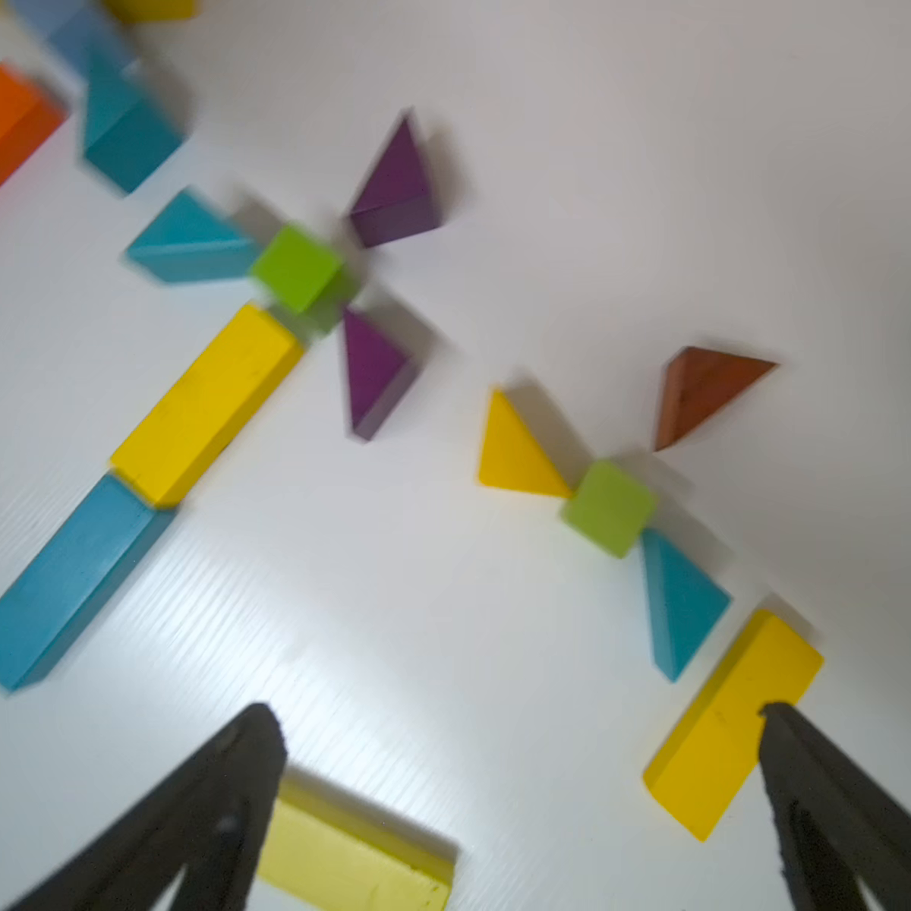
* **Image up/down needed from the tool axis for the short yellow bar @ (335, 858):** Down.
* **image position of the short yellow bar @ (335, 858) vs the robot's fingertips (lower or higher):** Lower.
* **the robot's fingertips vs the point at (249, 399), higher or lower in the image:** Lower.
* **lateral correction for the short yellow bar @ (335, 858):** Left.
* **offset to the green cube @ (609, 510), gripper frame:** Right by 39 mm / down by 30 mm / forward by 118 mm.
